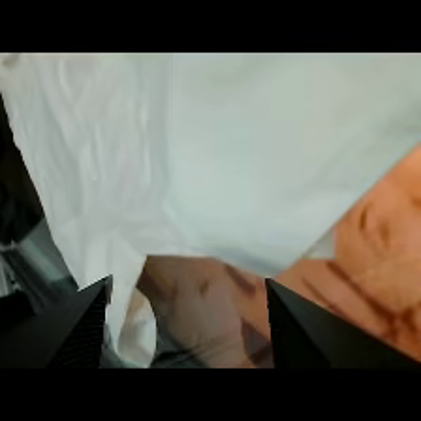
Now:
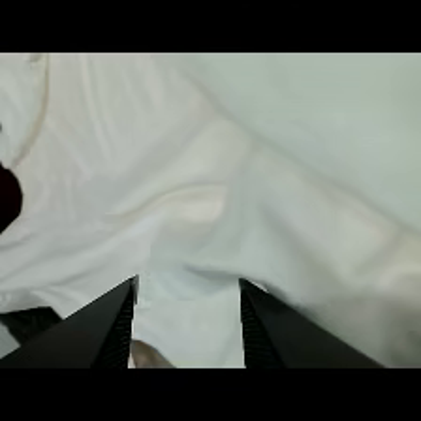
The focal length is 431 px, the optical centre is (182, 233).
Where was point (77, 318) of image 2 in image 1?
on the gripper
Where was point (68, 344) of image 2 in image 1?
on the gripper
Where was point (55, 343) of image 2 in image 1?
on the gripper
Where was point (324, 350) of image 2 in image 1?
on the gripper
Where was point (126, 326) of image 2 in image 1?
on the gripper
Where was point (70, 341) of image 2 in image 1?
on the gripper
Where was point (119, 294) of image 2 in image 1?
on the gripper
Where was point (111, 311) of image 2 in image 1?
on the gripper
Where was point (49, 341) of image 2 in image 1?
on the gripper
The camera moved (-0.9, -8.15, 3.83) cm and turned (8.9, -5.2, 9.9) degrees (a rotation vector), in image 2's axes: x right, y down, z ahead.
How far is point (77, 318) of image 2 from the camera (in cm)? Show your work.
In image 1: it moves with the camera, so can't triangulate
Depth ≈ 16.0 cm
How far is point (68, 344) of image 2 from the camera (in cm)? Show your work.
In image 1: it moves with the camera, so can't triangulate
Depth ≈ 14.0 cm
